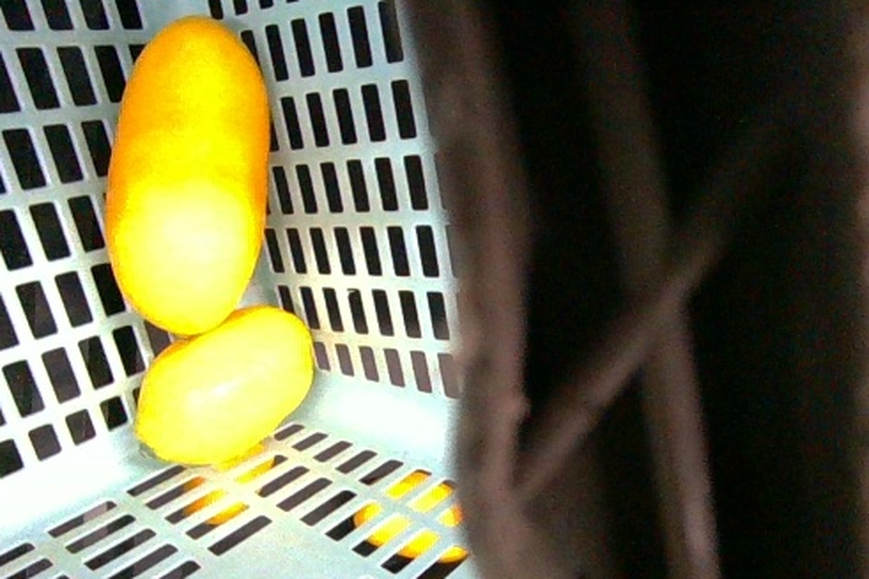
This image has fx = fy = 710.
Prompt: If you crop this photo from the bottom edge upward, is the plumper lemon the last of the two to be cut away, compared with the yellow-orange mango?
Response: No

Prompt: Turning the image 90 degrees counterclockwise, in which half would the plumper lemon land, bottom or top?
Response: Bottom

Prompt: If a gradient fades the image to black at its bottom edge, which of the yellow-orange mango or the plumper lemon would be dimmed more?
Response: The plumper lemon

